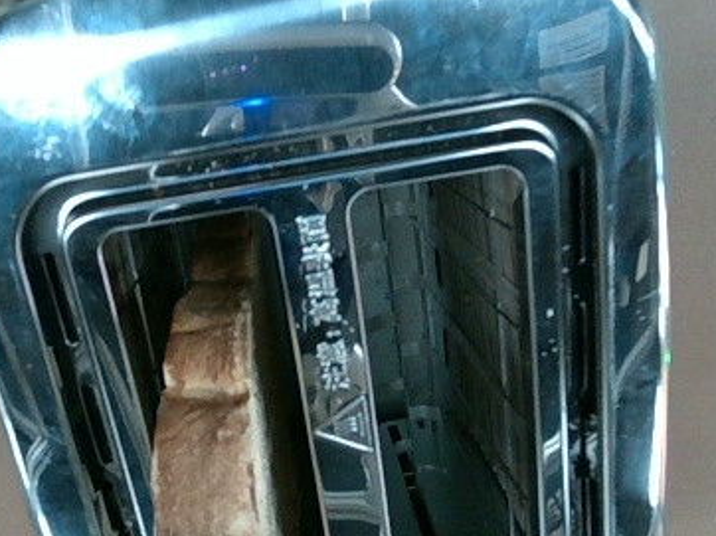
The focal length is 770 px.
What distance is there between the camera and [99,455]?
0.557 ft

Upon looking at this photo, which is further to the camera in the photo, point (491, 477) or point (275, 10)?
point (491, 477)

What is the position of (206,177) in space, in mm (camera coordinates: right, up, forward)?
(-30, 18, 150)

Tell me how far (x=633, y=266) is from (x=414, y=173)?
52mm

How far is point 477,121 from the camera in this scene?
0.154m

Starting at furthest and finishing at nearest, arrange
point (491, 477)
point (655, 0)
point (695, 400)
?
point (695, 400)
point (655, 0)
point (491, 477)

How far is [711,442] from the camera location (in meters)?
0.406

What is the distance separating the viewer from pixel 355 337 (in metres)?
0.166

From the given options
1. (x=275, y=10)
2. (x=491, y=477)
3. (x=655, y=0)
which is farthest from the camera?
(x=655, y=0)

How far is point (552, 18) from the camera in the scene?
15.1cm

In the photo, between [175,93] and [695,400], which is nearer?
[175,93]

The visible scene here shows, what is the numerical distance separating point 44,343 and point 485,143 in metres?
0.100

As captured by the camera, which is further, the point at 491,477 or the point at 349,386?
the point at 491,477

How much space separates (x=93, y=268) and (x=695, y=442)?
1.142 feet

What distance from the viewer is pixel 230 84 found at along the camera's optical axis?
145 millimetres

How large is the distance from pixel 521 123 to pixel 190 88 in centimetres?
6.5

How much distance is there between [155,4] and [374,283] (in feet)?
0.498

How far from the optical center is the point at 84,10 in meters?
0.139

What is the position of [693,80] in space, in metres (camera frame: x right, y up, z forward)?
(0.141, 0.080, 0.349)

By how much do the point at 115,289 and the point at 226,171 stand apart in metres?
0.036

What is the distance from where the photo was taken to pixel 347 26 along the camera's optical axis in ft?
0.478

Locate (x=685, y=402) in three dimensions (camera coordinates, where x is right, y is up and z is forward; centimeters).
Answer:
(16.1, -6.7, 39.7)

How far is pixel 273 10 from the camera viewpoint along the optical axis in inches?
5.65
